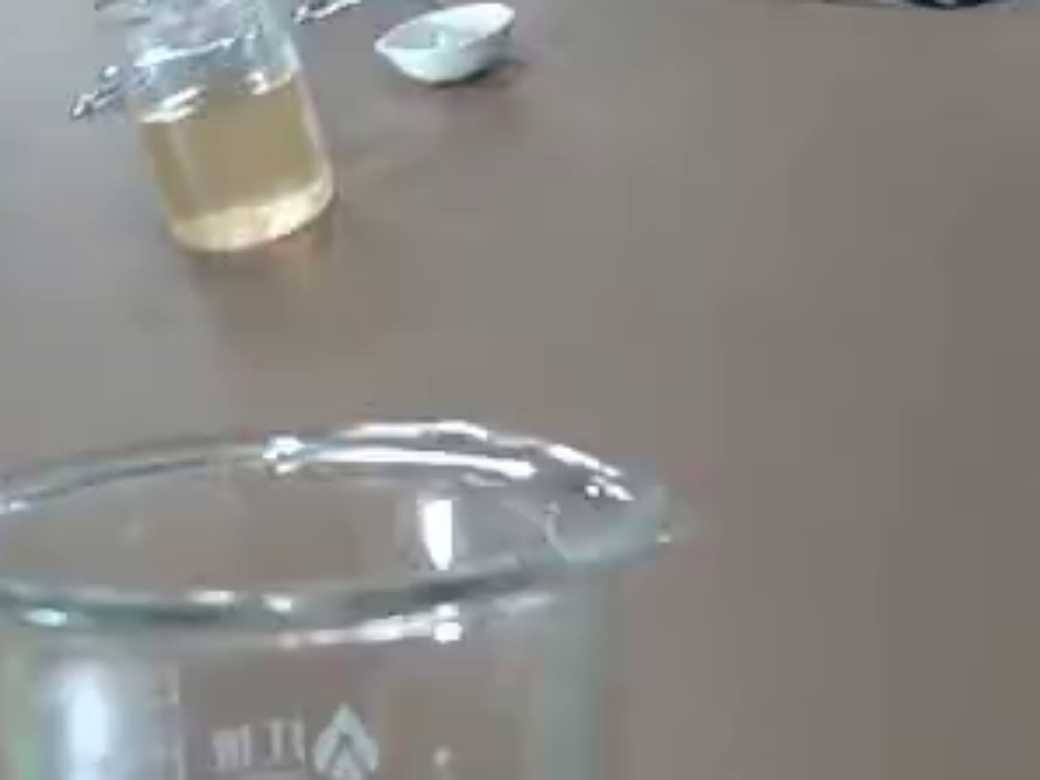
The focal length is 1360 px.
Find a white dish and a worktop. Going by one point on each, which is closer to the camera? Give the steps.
White dish: at (449, 40), depth ≈ 67.1 cm
Worktop: at (996, 383), depth ≈ 32.2 cm
Depths: 32.2 < 67.1
Closer to the camera: worktop
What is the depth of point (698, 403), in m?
0.349
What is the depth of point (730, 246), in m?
0.426
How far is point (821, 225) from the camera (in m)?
0.422
